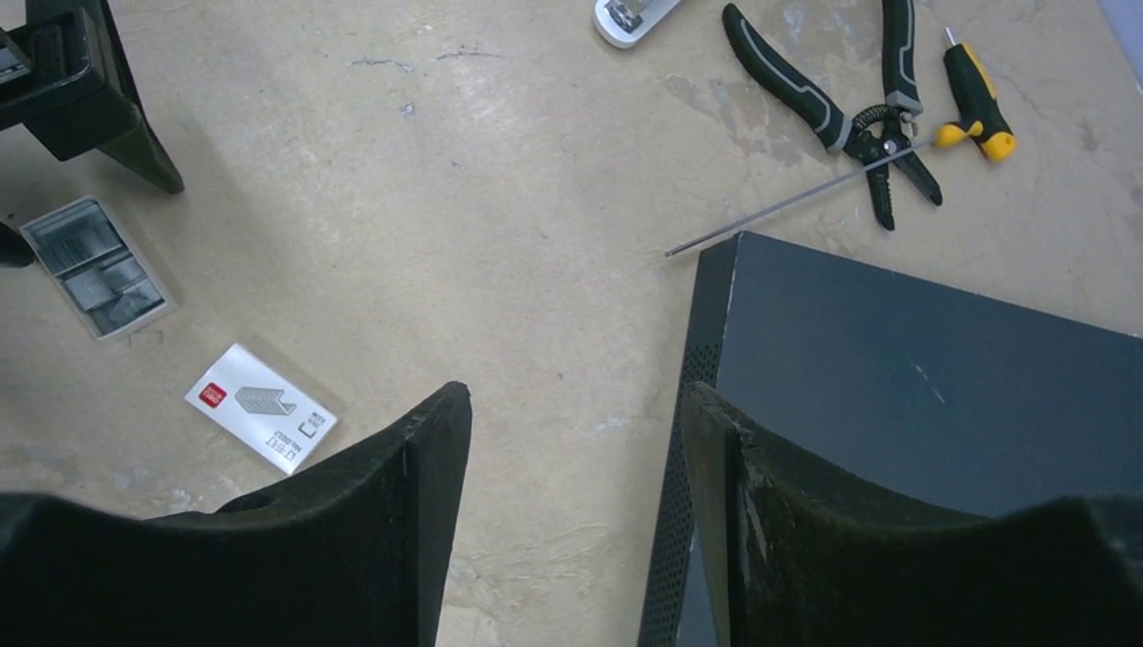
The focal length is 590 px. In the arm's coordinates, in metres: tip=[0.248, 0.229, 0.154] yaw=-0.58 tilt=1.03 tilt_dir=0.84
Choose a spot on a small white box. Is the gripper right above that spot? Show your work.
Small white box: pixel (244, 396)
Spot straight below the gripper: (510, 398)
Offset right in the image ≈ -0.114 m
Offset up in the image ≈ 0.001 m
Image right, in the arm's axes = (cos(yaw), sin(yaw)) = (cos(-0.58), sin(-0.58)) = (0.836, -0.548)
Image up, in the arm's axes = (-sin(yaw), cos(yaw)) = (0.548, 0.836)
Move = offset right × image right + offset up × image up = -0.114 × (0.836, -0.548) + 0.001 × (0.548, 0.836) = (-0.095, 0.063) m
Goal = tip + move = (0.248, 0.229) + (-0.095, 0.063) = (0.153, 0.292) m
Length of the move = √((-0.095)² + 0.063²) = 0.114 m
Lined up (within 0.02 m)? 0.114 ≥ 0.02, so no
